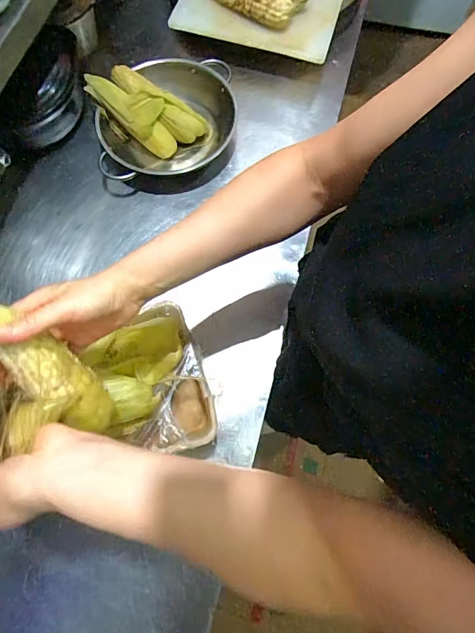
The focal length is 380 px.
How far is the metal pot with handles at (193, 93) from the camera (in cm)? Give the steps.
Edge pixels: (94, 118), (237, 118)
True size ~ 28.8 cm
Size in the image = 237 - 94 = 143 px
Distance from the camera = focal length * true size / size in the image = 380 * 28.8 / 143 = 76.5 cm
